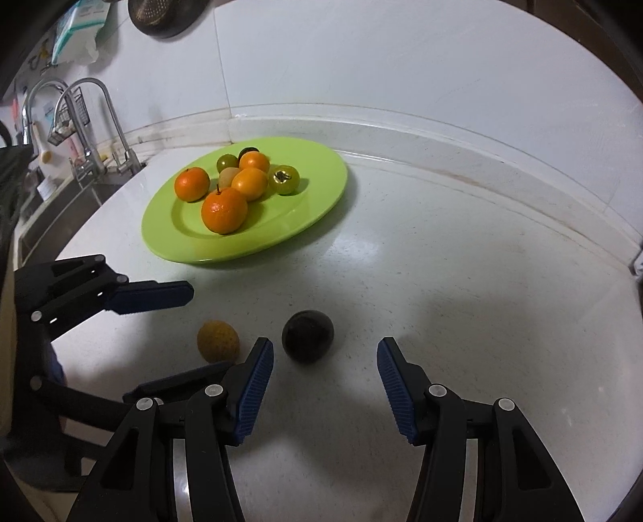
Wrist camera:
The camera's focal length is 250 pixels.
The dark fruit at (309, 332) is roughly 2.9 cm across.
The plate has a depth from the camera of 19.3 cm.
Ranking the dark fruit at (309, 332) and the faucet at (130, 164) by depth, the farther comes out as the faucet.
